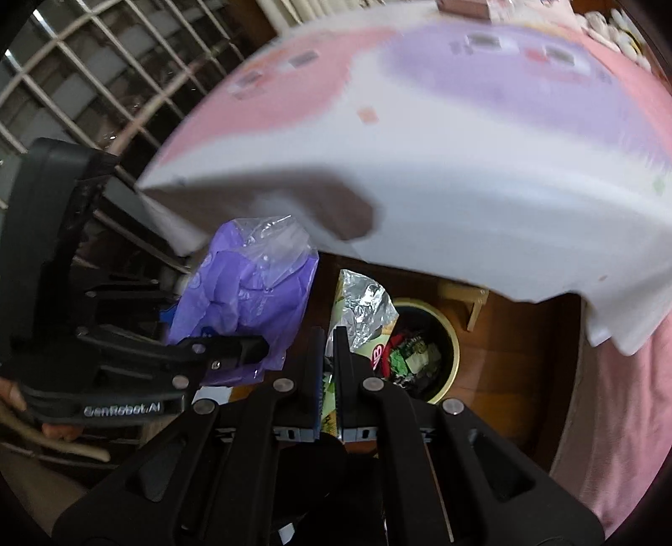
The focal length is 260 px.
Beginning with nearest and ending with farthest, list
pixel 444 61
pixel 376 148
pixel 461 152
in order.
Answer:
pixel 461 152
pixel 376 148
pixel 444 61

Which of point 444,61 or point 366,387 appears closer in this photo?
point 366,387

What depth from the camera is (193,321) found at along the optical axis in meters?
0.137

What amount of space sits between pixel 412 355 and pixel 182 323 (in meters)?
0.549

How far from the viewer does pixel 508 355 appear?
0.550 metres

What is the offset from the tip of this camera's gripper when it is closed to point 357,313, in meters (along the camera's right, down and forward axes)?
(0.016, -0.006, 0.028)

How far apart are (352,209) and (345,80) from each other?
159 millimetres

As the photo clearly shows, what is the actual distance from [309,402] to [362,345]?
8.0 centimetres

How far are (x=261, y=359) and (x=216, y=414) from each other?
0.271 feet

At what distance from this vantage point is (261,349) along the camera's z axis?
144 millimetres

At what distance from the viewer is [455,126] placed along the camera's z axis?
13.4 cm

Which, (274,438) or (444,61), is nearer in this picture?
(274,438)

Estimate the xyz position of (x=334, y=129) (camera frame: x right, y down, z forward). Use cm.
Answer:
(0.4, -9.9, 17.4)

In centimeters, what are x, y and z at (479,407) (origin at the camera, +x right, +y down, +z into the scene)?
(39.8, 38.1, 52.5)

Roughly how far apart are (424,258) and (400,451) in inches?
6.06

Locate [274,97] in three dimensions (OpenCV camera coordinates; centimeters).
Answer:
(-6.6, -20.1, 25.9)

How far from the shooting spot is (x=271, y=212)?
21.9cm

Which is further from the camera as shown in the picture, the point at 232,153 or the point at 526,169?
the point at 232,153

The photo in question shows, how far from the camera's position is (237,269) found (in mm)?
136

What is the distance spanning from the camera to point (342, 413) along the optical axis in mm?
72

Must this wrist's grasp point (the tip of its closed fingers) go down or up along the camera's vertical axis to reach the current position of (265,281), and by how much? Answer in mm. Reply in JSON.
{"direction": "up", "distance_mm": 27}

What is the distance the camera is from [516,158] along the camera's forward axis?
0.108 meters

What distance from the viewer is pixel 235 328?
0.140 m

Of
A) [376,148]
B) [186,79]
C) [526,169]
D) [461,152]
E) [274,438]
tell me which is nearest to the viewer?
[274,438]

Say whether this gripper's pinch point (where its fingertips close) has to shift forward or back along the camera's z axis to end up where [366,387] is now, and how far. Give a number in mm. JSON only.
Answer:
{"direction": "back", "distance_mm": 52}

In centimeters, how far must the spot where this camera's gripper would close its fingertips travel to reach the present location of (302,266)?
4.4

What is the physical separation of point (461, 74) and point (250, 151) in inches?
8.04
